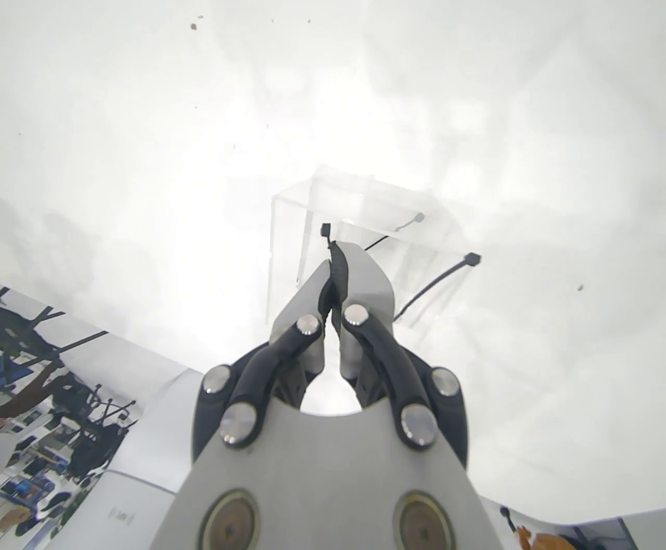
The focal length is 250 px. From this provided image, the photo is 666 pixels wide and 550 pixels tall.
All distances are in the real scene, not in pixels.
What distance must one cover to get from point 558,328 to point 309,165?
0.183 m

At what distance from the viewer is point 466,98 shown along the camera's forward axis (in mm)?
102

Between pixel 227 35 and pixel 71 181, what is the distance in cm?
19.9

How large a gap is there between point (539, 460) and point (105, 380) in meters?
4.318

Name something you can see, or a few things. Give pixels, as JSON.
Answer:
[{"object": "thin black plastic zip tie", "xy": [326, 230]}, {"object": "clear acrylic box-shaped stand", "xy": [291, 218]}]

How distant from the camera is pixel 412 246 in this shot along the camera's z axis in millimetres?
145

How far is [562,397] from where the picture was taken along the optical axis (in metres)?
0.173

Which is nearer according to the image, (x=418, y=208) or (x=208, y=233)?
(x=418, y=208)

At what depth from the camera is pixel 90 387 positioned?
3.164m

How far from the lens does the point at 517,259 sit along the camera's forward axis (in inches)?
5.19

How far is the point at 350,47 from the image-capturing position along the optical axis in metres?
0.103

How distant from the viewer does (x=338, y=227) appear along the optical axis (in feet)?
0.495

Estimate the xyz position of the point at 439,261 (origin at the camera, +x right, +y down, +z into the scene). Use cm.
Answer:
(6.3, -0.1, 14.5)

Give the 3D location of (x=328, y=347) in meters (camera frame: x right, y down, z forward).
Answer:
(-0.007, 0.078, 0.218)

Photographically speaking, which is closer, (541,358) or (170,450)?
(541,358)

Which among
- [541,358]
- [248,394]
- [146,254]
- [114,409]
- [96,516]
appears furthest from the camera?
[114,409]

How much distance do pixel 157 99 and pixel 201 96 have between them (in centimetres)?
3.2

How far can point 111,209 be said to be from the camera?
201 mm
